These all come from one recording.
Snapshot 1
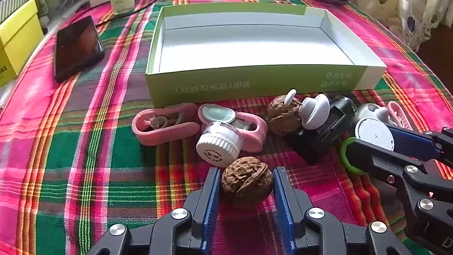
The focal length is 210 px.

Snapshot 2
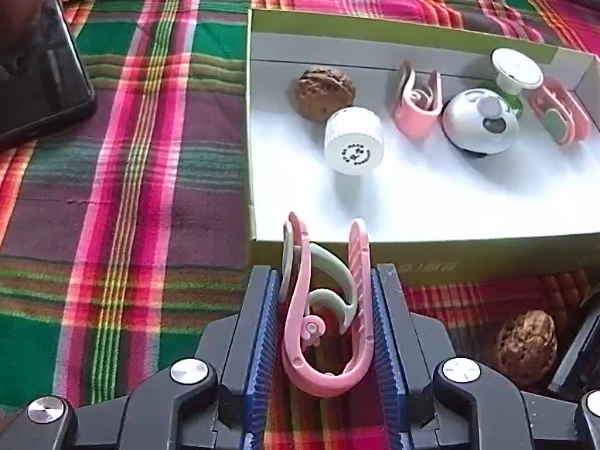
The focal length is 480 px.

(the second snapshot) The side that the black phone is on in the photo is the left.
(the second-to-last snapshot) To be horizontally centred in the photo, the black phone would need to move right.
